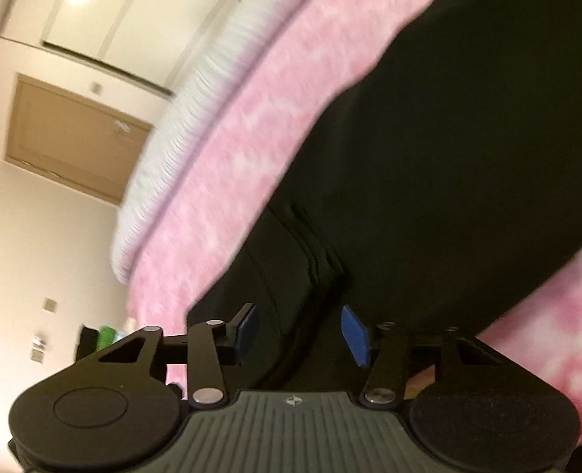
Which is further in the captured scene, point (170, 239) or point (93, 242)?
point (93, 242)

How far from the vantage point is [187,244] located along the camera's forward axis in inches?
24.98

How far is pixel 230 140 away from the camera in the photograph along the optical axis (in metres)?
0.642

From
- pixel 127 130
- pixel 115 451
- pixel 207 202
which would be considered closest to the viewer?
pixel 115 451

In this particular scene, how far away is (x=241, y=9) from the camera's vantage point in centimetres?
74.7

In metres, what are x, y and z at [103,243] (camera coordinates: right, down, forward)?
(-1.554, 0.047, 2.045)

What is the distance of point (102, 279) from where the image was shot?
1.855 metres

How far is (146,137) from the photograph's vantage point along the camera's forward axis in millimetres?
2115

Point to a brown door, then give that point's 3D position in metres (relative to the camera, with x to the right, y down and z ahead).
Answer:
(67, 136), at (-1.959, -0.888, 1.881)

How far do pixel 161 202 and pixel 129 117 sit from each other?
1481mm

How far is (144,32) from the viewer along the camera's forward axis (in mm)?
1531

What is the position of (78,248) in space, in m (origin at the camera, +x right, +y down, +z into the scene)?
(-1.685, 0.086, 1.852)

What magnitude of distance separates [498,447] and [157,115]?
2.500 meters

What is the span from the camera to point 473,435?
3.7 cm

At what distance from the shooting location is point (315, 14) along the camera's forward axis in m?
0.532

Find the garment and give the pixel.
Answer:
(433, 156)

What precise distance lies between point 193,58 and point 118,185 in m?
1.347

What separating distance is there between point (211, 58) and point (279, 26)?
0.264 meters

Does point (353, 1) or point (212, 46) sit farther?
point (212, 46)
